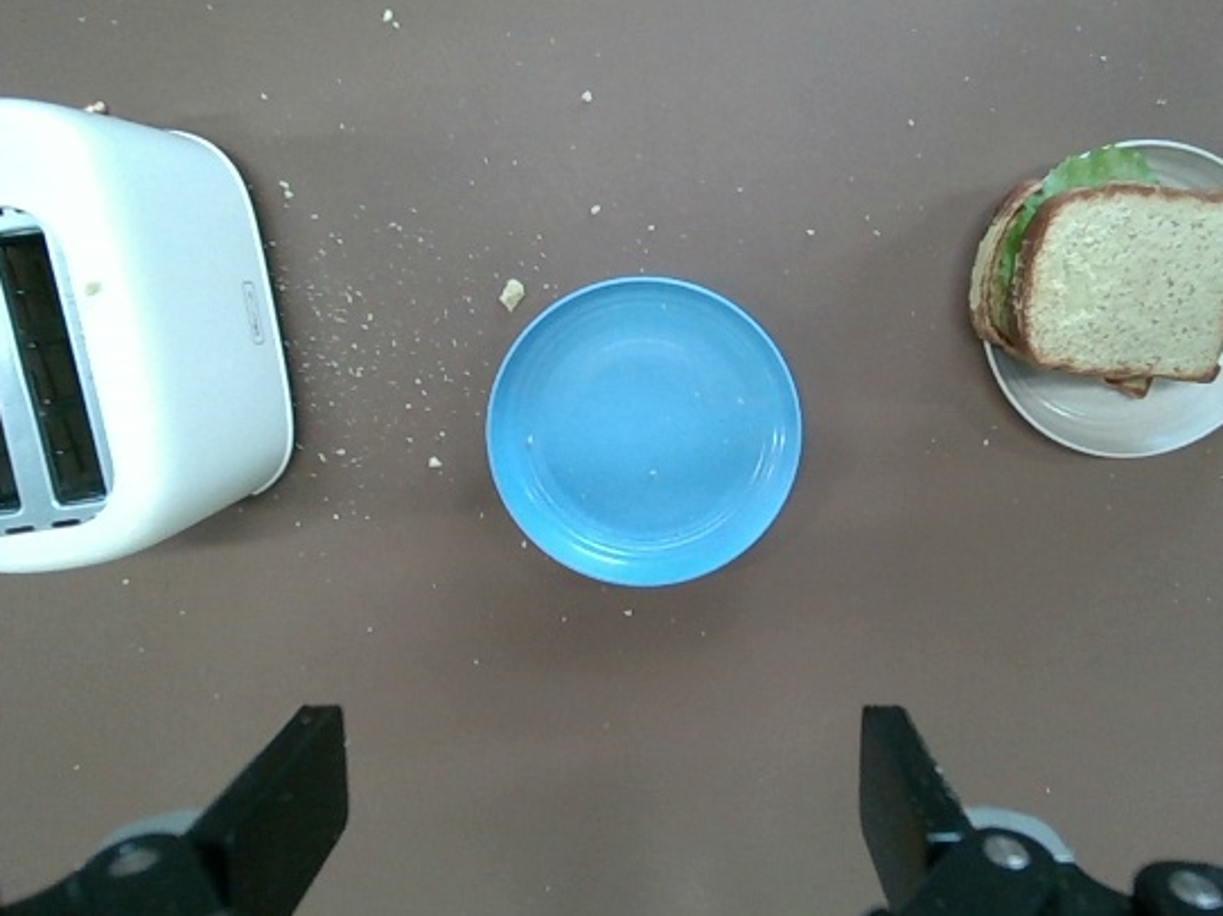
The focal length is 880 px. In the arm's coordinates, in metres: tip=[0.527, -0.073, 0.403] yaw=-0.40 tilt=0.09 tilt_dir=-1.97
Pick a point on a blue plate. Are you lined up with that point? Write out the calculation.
Blue plate: at (641, 404)
Spot straight below the gripper: (645, 382)
Gap right in the picture: about -0.003 m
Gap up in the picture: about -0.014 m
Picture right, in the arm's axes = (cos(yaw), sin(yaw)) = (cos(-0.40), sin(-0.40)) = (0.921, -0.389)
Picture up, in the arm's axes = (-sin(yaw), cos(yaw)) = (0.389, 0.921)
Move = gap right * picture right + gap up * picture up = -0.003 * (0.921, -0.389) + (-0.014) * (0.389, 0.921) = (-0.008, -0.012) m
New position = tip + move = (0.527, -0.073) + (-0.008, -0.012) = (0.519, -0.085) m
Distance to move = sqrt((-0.008)^2 + (-0.012)^2) = 0.014 m
Lined up (within 0.02 m)? 0.014 < 0.02, so yes
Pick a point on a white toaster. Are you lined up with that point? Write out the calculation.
White toaster: at (109, 395)
Spot straight below the gripper: (645, 382)
Gap right in the picture: about -0.244 m
Gap up in the picture: about 0.024 m
Picture right, in the arm's axes = (cos(yaw), sin(yaw)) = (cos(-0.40), sin(-0.40)) = (0.921, -0.389)
Picture up, in the arm's axes = (-sin(yaw), cos(yaw)) = (0.389, 0.921)
Move = gap right * picture right + gap up * picture up = -0.244 * (0.921, -0.389) + 0.024 * (0.389, 0.921) = (-0.215, 0.117) m
New position = tip + move = (0.527, -0.073) + (-0.215, 0.117) = (0.312, 0.044) m
Distance to move = sqrt((-0.215)^2 + 0.117^2) = 0.245 m
Lined up (within 0.02 m)? 0.245 >= 0.02, so no
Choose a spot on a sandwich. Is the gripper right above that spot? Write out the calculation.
Sandwich: at (1109, 269)
Spot straight below the gripper: (645, 382)
Gap right in the picture: about 0.258 m
Gap up in the picture: about 0.070 m
Picture right, in the arm's axes = (cos(yaw), sin(yaw)) = (cos(-0.40), sin(-0.40)) = (0.921, -0.389)
Picture up, in the arm's axes = (-sin(yaw), cos(yaw)) = (0.389, 0.921)
Move = gap right * picture right + gap up * picture up = 0.258 * (0.921, -0.389) + 0.070 * (0.389, 0.921) = (0.265, -0.036) m
New position = tip + move = (0.527, -0.073) + (0.265, -0.036) = (0.792, -0.109) m
Distance to move = sqrt(0.265^2 + (-0.036)^2) = 0.267 m
Lined up (within 0.02 m)? 0.267 >= 0.02, so no
